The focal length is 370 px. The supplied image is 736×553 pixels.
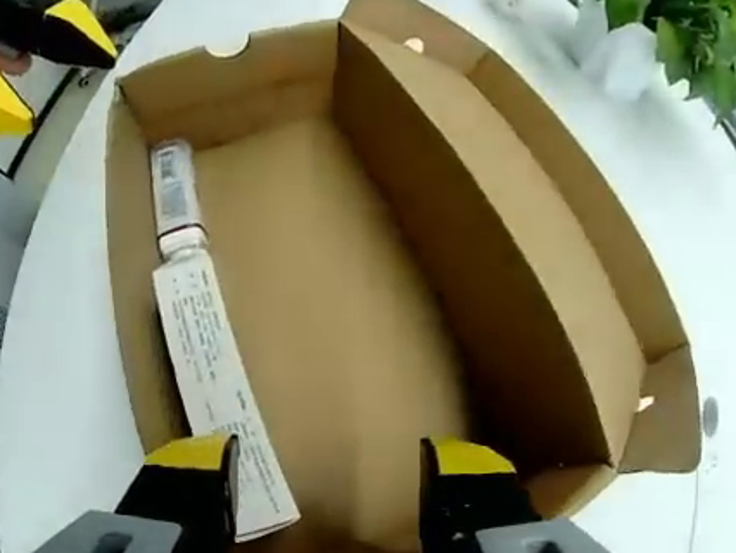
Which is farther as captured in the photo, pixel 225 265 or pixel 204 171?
pixel 204 171

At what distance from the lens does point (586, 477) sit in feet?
0.354

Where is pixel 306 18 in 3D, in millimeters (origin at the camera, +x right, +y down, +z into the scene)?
(-64, -308, 353)

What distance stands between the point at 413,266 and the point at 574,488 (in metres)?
0.157

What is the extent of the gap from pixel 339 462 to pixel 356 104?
21.9 cm

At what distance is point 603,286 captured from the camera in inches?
9.18

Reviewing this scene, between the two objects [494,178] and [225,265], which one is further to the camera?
[225,265]

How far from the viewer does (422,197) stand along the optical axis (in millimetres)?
197

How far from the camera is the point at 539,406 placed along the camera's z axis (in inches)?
5.82

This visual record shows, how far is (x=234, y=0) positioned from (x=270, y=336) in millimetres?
459

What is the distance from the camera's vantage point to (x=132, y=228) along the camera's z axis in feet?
0.482

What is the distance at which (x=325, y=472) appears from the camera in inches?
6.70

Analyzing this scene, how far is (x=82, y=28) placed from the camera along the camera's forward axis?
0.089m

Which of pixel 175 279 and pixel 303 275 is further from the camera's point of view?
pixel 303 275

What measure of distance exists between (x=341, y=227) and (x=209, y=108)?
0.406 ft

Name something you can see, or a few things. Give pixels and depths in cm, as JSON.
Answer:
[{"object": "box", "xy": [396, 291], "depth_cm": 21.8}]

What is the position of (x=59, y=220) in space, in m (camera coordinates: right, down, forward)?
(-0.237, -0.043, 0.207)

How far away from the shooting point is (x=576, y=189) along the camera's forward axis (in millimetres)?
250
